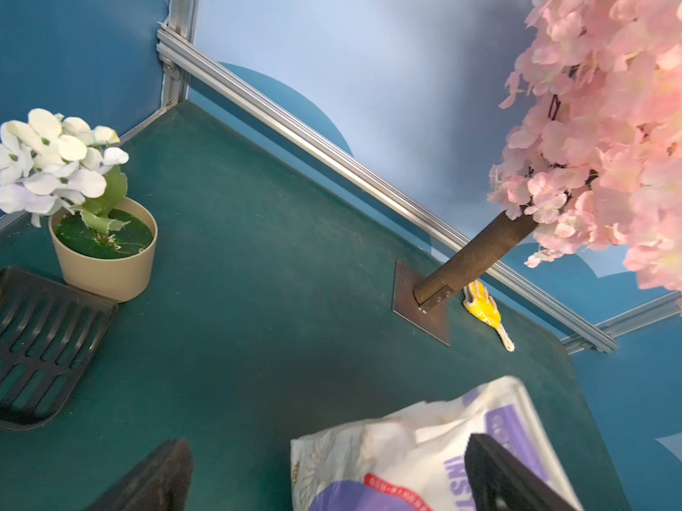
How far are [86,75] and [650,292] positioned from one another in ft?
3.806

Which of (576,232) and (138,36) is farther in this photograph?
(138,36)

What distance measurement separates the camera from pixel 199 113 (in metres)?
0.534

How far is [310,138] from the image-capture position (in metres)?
0.552

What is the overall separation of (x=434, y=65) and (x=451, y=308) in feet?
1.393

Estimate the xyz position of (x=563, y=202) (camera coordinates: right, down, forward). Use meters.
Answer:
(0.263, -0.057, 0.360)

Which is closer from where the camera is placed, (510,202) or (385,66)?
(510,202)

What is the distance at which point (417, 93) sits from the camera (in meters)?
0.522

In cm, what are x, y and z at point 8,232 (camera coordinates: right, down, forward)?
(-32.9, -2.2, 27.2)

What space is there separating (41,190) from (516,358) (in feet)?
2.642

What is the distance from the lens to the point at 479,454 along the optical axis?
0.266 feet

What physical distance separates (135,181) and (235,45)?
0.291 metres

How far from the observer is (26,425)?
0.649 feet

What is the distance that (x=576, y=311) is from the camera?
789 mm

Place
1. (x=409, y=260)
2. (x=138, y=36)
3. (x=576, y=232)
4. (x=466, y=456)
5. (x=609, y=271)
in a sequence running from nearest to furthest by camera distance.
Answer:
(x=466, y=456) → (x=576, y=232) → (x=138, y=36) → (x=409, y=260) → (x=609, y=271)

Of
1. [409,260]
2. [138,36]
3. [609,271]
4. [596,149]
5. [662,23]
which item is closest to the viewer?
[662,23]

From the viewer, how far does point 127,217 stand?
278 mm

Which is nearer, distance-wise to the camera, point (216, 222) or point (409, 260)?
point (216, 222)

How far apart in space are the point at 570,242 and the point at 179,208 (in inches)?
20.67

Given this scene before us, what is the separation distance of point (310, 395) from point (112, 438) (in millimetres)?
198

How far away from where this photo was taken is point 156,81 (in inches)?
19.50

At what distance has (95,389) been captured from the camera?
242 millimetres

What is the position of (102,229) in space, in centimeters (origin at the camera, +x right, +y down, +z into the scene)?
(-18.4, -1.8, 21.5)
